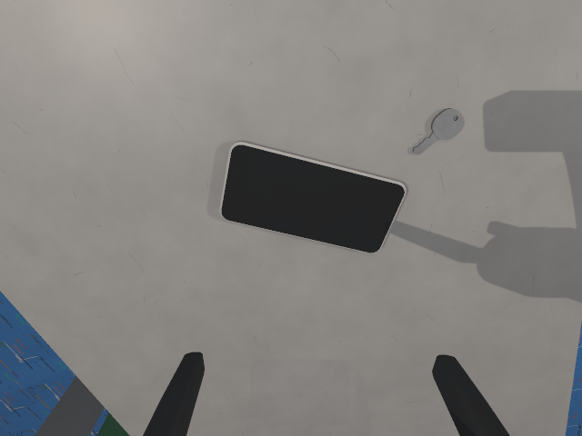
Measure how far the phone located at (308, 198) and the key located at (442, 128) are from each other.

12.3 centimeters.

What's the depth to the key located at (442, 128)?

25.4 centimeters.

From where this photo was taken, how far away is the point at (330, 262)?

31.7 centimeters.

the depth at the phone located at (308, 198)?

27.7 centimeters.

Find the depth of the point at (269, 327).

35.8 centimeters.

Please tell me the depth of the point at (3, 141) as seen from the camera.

26.7 centimeters.

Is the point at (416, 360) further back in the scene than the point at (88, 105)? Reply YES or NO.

YES.

